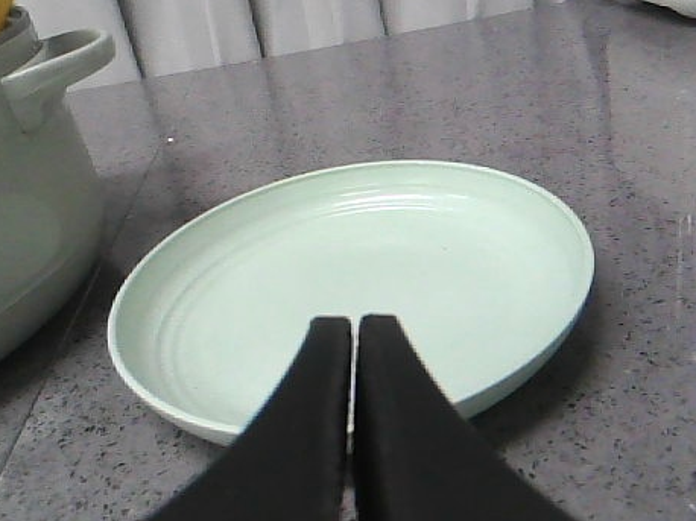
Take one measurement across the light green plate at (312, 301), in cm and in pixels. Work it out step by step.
True size ~ 19.1 cm
Edge pixels: (110, 324), (594, 269)
Size in the image = sqrt((594 - 110)**2 + (324 - 269)**2) = 487 px
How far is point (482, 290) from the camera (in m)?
0.320
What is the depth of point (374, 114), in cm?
57.0
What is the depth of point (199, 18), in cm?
76.9
